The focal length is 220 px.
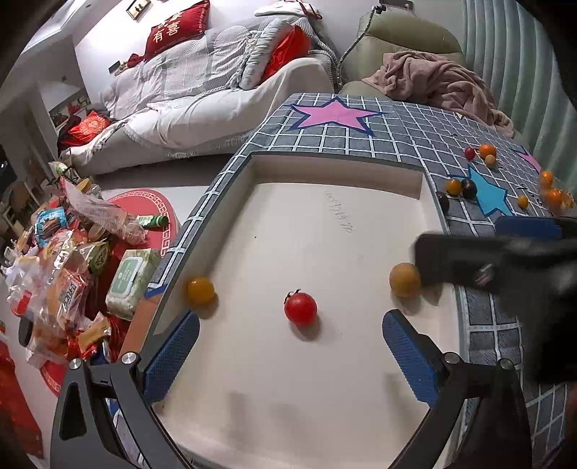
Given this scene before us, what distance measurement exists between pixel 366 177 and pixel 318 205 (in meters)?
0.069

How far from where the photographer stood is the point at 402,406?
0.107m

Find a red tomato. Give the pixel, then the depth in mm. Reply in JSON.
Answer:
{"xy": [300, 309], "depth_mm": 141}

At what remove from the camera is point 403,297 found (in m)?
0.147

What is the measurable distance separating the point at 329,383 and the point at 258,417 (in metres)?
0.054

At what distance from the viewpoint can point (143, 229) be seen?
506 millimetres

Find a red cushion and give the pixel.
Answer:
(179, 26)

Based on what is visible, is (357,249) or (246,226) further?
(246,226)

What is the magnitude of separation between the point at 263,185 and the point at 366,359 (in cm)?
21.3

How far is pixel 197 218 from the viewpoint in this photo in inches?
8.89

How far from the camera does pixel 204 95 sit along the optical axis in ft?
3.297

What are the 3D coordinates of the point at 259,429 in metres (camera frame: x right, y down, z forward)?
(-0.021, 0.120, 0.109)

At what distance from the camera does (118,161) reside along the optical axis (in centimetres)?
128.9

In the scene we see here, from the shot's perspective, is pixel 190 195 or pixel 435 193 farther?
pixel 190 195

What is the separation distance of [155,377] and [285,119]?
1.447ft

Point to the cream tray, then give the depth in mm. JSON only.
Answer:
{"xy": [324, 216], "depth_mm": 215}

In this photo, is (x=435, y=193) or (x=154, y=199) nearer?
(x=435, y=193)

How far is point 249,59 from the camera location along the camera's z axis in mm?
807

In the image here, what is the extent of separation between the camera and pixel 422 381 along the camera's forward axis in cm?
6.3

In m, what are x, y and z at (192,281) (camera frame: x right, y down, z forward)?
(-0.077, 0.027, 0.161)
